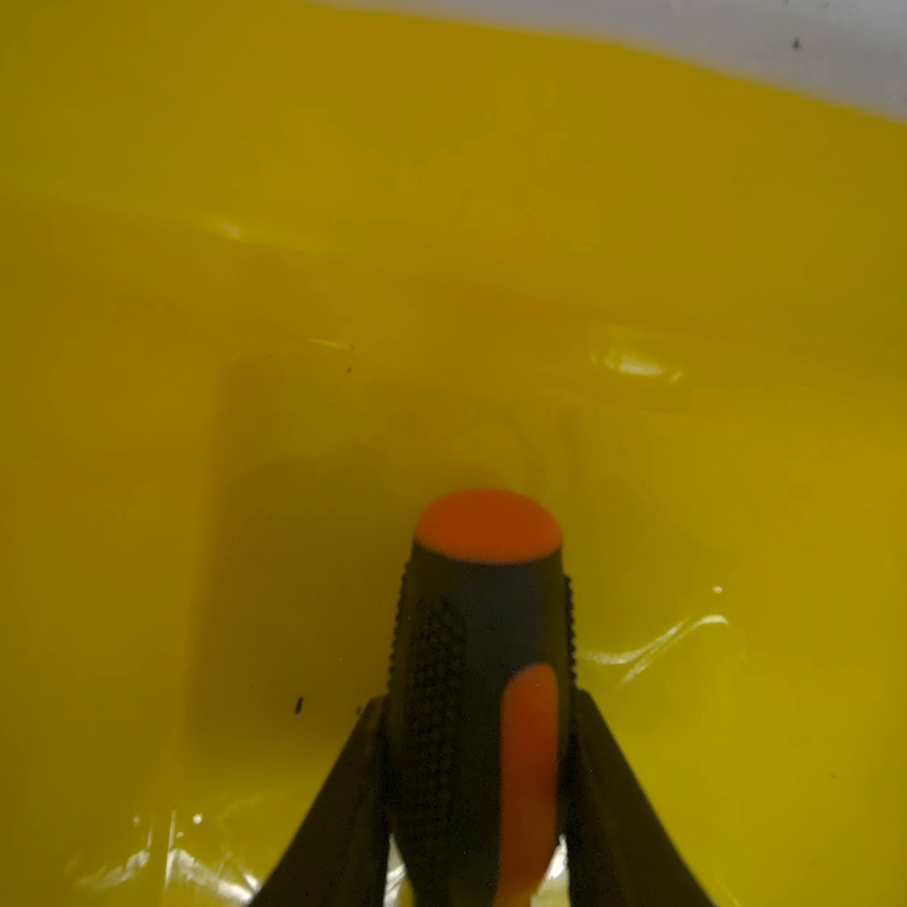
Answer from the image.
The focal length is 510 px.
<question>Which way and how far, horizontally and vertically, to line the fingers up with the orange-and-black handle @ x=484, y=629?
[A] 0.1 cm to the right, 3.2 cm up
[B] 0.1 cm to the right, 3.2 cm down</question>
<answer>A</answer>
